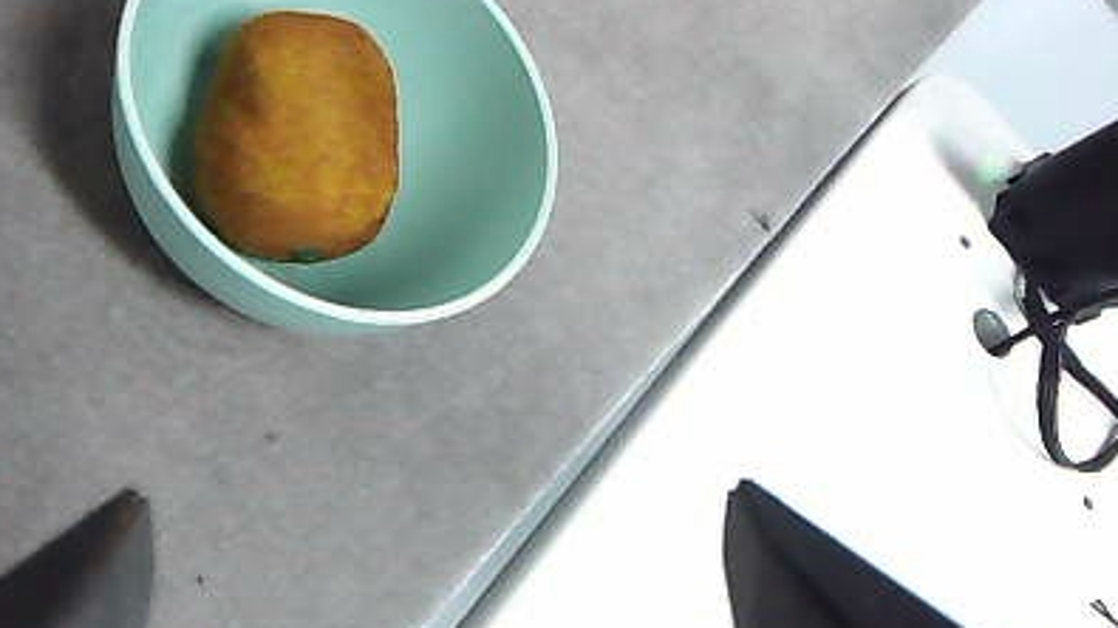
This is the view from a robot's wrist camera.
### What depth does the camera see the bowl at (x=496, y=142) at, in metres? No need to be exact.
0.36

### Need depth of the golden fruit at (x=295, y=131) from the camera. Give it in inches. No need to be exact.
13

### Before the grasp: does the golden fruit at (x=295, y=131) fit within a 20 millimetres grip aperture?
No.

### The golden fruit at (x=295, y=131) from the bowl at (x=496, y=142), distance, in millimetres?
66

